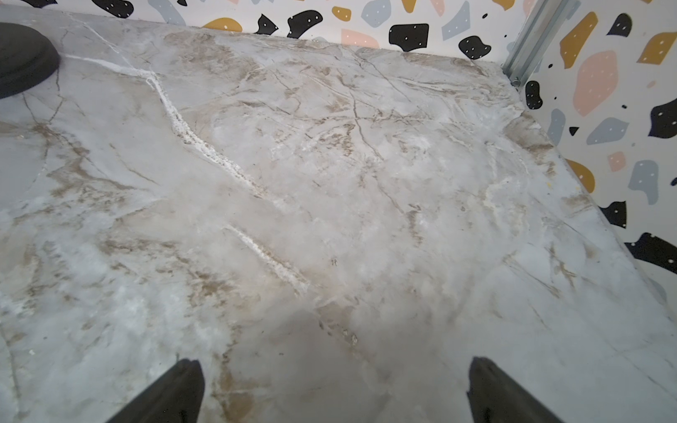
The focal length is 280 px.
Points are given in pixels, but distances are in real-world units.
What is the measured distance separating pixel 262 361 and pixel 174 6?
1.438 ft

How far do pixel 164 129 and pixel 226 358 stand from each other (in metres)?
0.188

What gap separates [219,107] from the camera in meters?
0.264

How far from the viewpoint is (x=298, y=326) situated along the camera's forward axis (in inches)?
6.21

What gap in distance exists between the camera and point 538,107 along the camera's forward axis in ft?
1.299

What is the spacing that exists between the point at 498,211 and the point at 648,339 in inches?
4.46

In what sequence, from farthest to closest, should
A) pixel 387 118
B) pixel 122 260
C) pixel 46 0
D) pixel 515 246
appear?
pixel 46 0 > pixel 387 118 > pixel 515 246 > pixel 122 260

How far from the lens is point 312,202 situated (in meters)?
0.211

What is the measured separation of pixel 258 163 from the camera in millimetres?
227

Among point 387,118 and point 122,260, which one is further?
point 387,118

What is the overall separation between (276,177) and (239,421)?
0.487 ft

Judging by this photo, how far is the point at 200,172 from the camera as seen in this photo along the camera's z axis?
0.703ft

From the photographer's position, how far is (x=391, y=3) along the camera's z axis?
1.224 feet

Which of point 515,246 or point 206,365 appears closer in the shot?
point 206,365

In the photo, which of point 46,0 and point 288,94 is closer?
point 288,94

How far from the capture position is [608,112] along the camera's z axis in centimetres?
30.5

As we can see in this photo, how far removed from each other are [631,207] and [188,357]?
0.398 m

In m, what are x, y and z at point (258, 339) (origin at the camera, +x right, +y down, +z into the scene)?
(-0.044, 0.065, 0.151)

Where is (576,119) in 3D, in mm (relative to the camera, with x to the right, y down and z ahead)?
(287, -104, 341)

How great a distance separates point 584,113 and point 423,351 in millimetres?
346

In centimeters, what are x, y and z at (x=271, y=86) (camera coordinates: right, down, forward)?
(-7.1, -12.3, 29.4)

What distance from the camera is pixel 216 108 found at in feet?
0.861

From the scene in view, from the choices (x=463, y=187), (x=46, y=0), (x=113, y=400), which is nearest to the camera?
(x=113, y=400)
